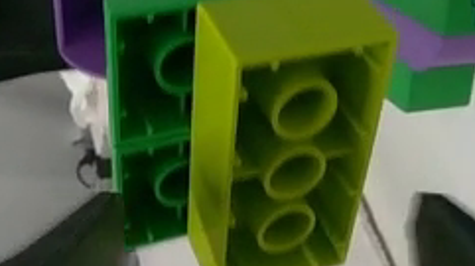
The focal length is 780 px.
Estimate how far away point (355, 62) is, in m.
0.139
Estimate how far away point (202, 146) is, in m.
0.147
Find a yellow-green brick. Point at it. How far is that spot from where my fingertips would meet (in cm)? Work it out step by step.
Where the fingertips would meet: at (265, 217), depth ≈ 14.9 cm
Yellow-green brick: at (294, 64), depth ≈ 13.6 cm
Forward = object depth − fingertip depth = 13.6 − 14.9 = -1.3 cm
Right of the fingertips ≈ 0.5 cm
Down from the fingertips ≈ -2.9 cm
Straight-line distance = √(forward² + right² + down²) = √((-1.3)² + 0.5² + (-2.9)²) = 3.2 cm
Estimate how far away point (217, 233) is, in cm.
15.3
